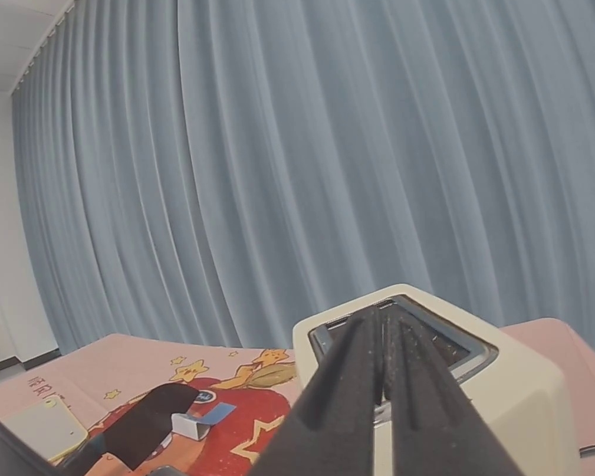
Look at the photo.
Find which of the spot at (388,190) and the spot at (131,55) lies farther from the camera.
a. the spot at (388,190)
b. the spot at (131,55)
b
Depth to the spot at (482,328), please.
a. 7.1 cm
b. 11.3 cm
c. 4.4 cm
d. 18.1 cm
d
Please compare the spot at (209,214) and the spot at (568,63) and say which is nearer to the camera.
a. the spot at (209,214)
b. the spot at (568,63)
b
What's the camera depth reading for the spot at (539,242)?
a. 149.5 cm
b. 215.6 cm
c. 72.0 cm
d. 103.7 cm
c
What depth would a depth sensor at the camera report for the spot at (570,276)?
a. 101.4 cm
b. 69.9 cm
b
